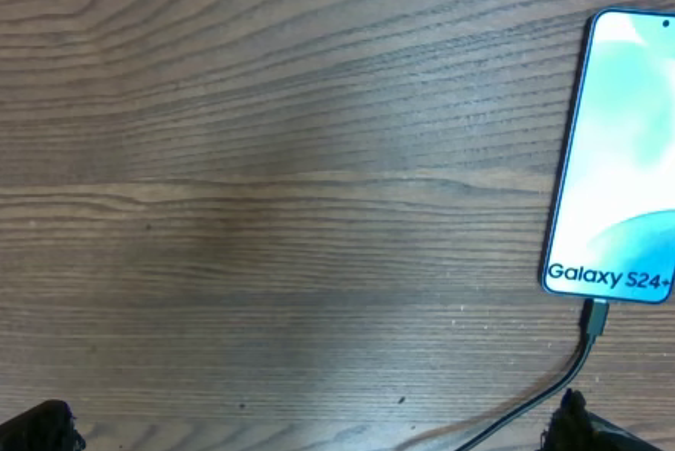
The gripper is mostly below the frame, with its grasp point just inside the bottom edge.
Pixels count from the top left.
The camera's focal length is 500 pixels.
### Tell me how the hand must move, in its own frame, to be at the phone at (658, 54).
right 18.2 cm / up 5.3 cm / forward 21.4 cm

